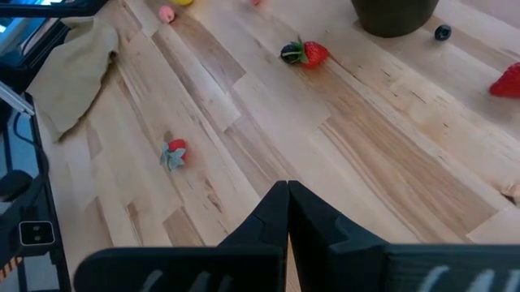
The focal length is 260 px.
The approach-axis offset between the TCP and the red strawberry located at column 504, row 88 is 14.7 cm.
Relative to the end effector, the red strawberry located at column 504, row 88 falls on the right.
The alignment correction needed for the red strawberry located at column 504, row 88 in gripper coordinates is 20.8 cm right and 2.1 cm up.
